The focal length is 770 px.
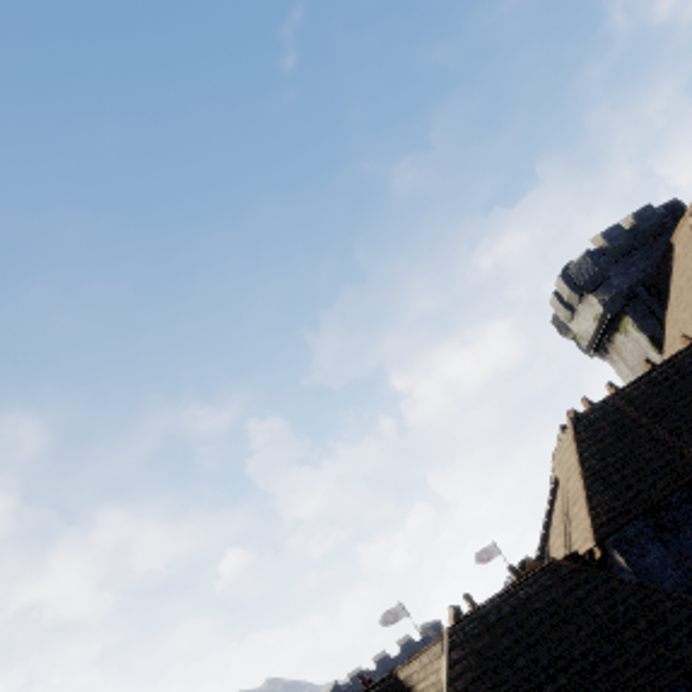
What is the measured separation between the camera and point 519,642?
1520 centimetres

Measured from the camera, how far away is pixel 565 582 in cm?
1596

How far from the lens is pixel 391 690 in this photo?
18.1 meters

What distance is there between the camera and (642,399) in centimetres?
2057

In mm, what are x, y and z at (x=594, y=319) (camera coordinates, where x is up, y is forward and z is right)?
(1242, 45676, 14819)

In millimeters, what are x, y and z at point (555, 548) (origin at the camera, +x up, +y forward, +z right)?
(-6305, 22644, 6499)

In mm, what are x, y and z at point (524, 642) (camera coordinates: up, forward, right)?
(-6246, 15133, 3763)

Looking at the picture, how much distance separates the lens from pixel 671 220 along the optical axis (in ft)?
147

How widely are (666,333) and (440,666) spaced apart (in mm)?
29821

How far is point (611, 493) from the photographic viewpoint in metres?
18.4

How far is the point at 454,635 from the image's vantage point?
15.9m

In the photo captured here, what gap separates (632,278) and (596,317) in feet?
9.91

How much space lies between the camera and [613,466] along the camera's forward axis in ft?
62.6

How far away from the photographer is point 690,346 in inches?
845
